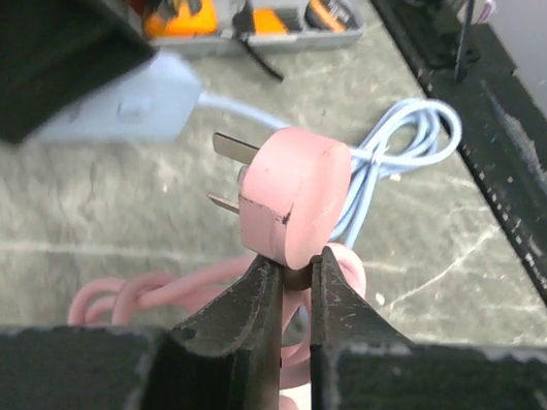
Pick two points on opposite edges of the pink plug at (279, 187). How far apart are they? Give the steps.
Physical size ≈ 3.4 cm
Opposite edges: (273, 260), (284, 129)
Size in pixels = sqrt((284 - 273)^2 + (260 - 129)^2) = 131 px
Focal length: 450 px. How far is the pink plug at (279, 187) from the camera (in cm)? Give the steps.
Depth = focal length * physical size / size in pixels = 450 * 3.4 / 131 = 11.7 cm
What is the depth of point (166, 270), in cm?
29.0
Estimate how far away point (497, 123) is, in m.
0.433
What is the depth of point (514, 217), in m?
0.390
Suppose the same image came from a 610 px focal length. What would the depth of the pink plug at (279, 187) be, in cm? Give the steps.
Depth = focal length * physical size / size in pixels = 610 * 3.4 / 131 = 15.8 cm
